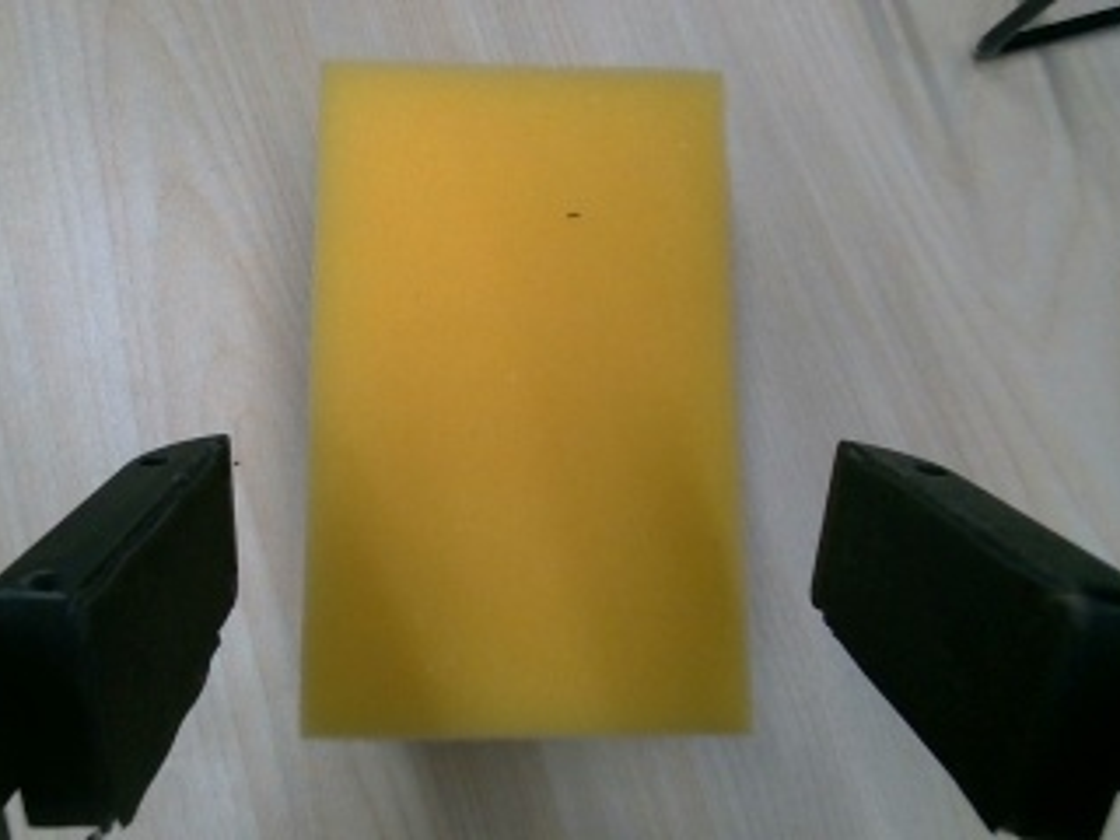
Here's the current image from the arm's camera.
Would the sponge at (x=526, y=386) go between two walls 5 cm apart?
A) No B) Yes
A) No
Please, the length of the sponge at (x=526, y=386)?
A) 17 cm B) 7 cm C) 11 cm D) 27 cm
C) 11 cm
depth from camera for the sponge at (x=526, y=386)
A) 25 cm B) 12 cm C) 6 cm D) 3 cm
B) 12 cm
